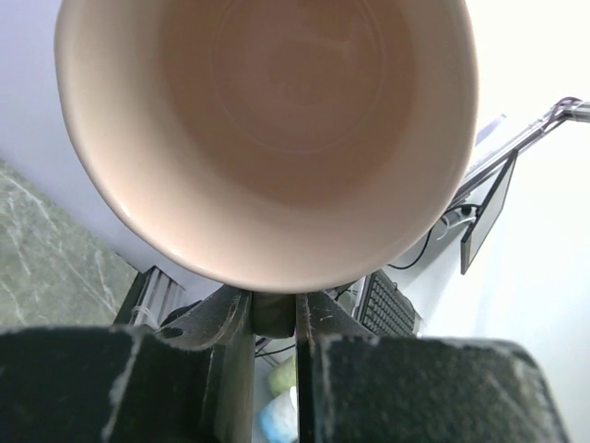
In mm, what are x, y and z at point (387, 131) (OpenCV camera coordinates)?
(33, -32, 126)

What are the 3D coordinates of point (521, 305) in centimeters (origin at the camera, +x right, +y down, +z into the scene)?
(67.9, 24.5, 106.6)

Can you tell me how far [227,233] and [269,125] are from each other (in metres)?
0.061

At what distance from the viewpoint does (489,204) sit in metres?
0.660

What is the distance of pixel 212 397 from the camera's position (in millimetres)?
33

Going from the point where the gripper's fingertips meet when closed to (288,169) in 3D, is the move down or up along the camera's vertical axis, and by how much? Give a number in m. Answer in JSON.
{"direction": "up", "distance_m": 0.039}

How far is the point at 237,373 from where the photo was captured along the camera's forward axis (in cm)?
4.6

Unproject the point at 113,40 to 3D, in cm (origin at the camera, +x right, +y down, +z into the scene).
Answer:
(-4.9, -5.0, 9.7)

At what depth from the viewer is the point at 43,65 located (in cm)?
61.8

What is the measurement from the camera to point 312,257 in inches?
4.09

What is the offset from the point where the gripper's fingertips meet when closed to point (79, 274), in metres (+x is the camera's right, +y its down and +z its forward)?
(-0.345, 0.065, 0.437)

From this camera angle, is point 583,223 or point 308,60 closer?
point 308,60

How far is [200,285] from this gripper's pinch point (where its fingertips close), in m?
0.730

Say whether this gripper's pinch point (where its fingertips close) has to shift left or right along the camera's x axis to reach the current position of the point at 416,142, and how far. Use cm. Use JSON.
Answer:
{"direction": "right", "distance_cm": 4.3}

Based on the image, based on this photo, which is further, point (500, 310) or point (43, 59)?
point (500, 310)

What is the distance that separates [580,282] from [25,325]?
1292mm

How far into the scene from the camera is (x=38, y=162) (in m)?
0.672

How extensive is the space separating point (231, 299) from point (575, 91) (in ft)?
3.431

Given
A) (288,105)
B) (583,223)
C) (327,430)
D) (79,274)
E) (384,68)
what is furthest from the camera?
(583,223)

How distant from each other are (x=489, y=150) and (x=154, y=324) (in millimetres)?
827

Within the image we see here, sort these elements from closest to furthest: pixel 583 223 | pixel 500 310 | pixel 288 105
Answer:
1. pixel 288 105
2. pixel 583 223
3. pixel 500 310

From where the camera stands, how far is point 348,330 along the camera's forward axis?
3.09 inches

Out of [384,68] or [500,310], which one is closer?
[384,68]

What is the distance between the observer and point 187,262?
94 millimetres

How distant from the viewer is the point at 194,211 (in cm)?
11.2

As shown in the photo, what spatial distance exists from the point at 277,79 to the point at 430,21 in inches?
2.74

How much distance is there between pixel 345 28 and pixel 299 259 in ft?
0.293
